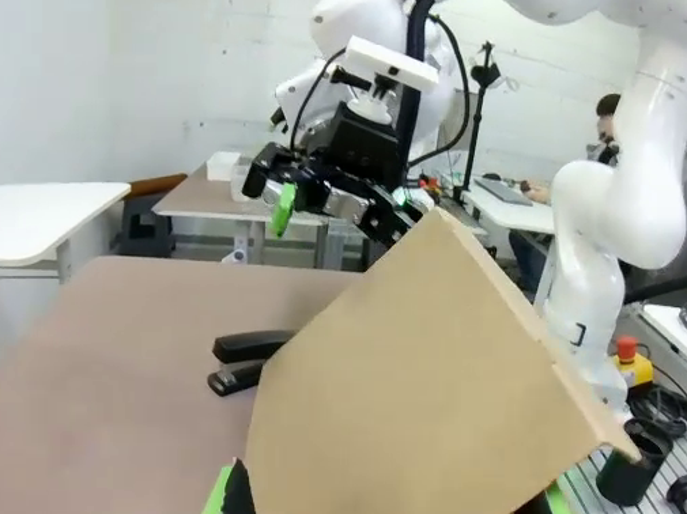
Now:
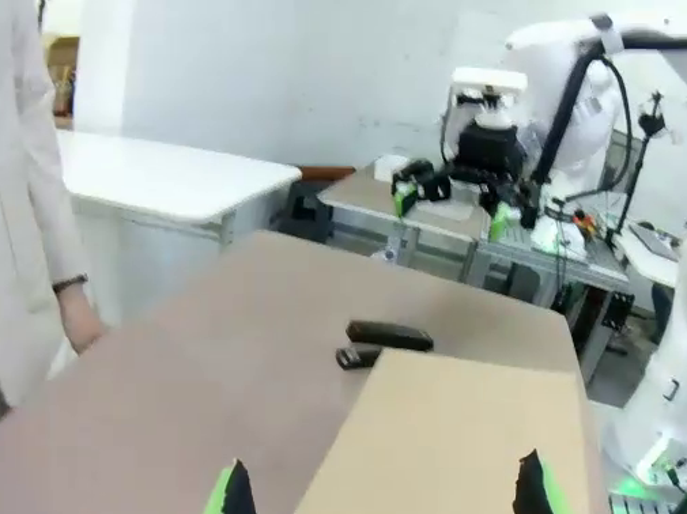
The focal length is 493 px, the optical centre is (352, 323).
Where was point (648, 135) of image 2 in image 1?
[483, 86]
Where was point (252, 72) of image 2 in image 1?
[69, 93]
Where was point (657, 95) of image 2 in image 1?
[488, 45]
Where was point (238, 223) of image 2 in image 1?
[75, 255]
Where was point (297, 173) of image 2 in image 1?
[126, 188]
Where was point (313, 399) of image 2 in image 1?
[198, 442]
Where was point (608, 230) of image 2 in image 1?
[455, 188]
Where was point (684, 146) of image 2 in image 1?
[520, 91]
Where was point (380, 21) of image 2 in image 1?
[193, 18]
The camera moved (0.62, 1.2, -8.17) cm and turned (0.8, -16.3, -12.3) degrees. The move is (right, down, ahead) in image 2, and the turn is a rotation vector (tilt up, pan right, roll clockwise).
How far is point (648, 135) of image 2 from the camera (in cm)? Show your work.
Same point in image 1: (483, 86)
Lens distortion: too large to triangulate
Depth: about 167.0 cm
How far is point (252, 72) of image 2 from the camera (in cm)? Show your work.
Same point in image 1: (69, 93)
Lens distortion: too large to triangulate
Depth: about 236.3 cm
